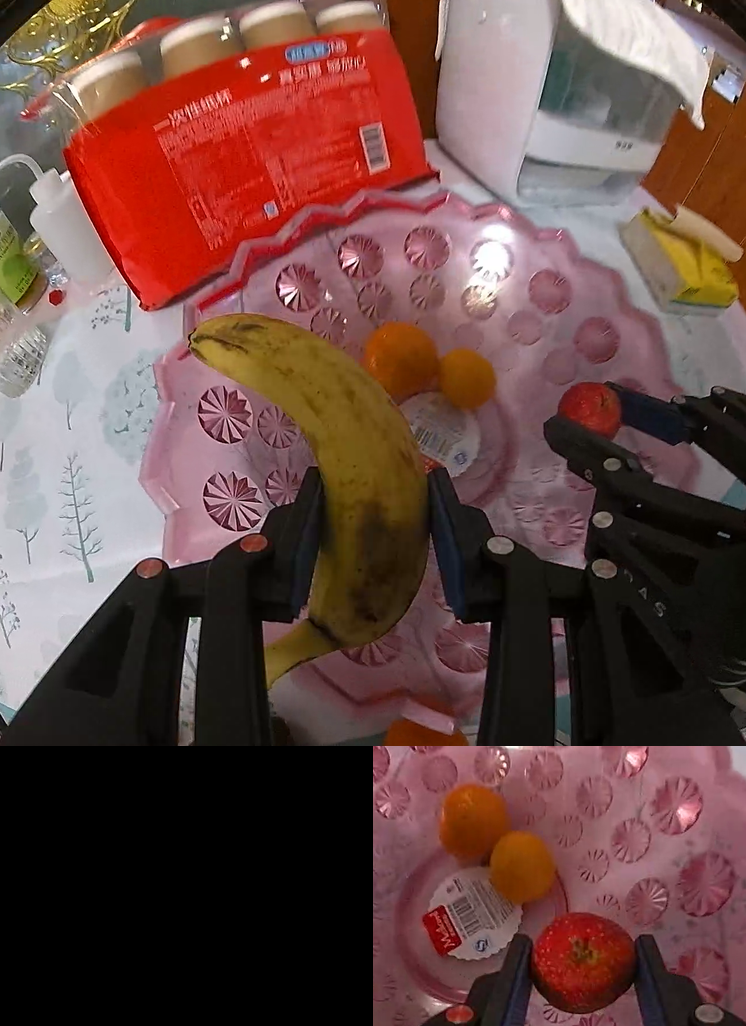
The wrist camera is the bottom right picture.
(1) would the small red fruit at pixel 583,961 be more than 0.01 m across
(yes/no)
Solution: Yes.
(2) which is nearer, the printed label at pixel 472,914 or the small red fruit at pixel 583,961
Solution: The small red fruit.
